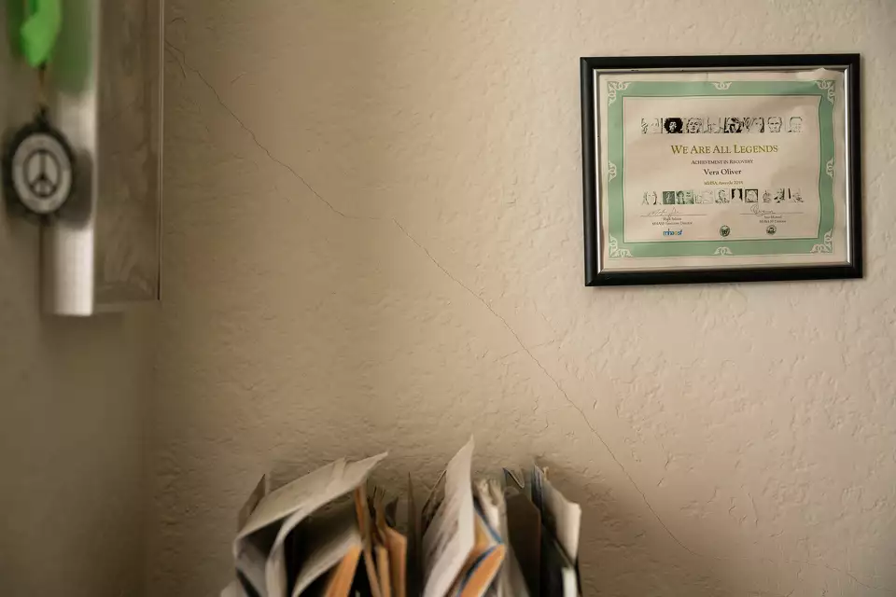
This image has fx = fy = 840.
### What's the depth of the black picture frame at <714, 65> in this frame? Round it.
The black picture frame at <714, 65> sits about 93 cm away.

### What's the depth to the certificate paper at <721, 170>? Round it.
Around 93 cm.

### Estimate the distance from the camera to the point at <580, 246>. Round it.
Close to 93 cm.

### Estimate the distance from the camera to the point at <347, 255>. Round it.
About 91 cm.

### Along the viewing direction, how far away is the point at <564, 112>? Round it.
About 93 cm from the camera.

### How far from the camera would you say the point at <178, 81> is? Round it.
It's about 90 cm away.

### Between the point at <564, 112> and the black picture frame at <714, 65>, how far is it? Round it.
About 17 cm.

